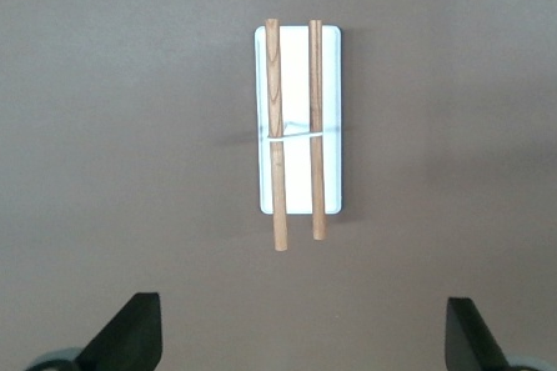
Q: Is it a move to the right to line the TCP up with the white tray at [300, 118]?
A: No.
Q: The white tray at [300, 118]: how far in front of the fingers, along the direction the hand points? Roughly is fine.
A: About 442 millimeters along the axis.
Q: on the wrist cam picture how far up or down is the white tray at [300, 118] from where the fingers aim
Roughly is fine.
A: Move 53 millimeters up.
